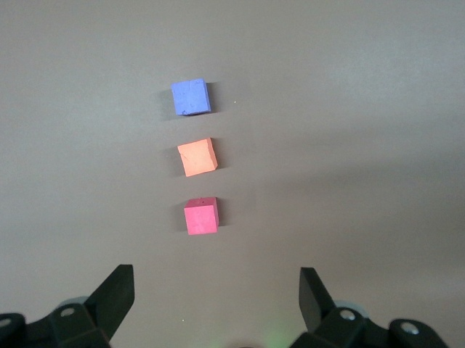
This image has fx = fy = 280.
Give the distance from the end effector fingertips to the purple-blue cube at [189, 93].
42.5 centimetres
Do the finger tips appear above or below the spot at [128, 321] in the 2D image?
above
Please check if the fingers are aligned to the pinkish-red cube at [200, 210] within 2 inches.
no
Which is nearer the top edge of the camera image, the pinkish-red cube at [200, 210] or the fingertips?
the pinkish-red cube at [200, 210]
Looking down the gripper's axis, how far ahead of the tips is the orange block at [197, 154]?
38.4 centimetres
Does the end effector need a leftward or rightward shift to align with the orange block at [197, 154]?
left
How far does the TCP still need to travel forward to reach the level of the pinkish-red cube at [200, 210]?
40.2 centimetres
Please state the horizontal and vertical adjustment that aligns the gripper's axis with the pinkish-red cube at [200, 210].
left: 5.9 centimetres, down: 4.1 centimetres
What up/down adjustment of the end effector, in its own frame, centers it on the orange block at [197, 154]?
up: 7.3 centimetres
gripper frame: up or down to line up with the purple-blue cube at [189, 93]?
up
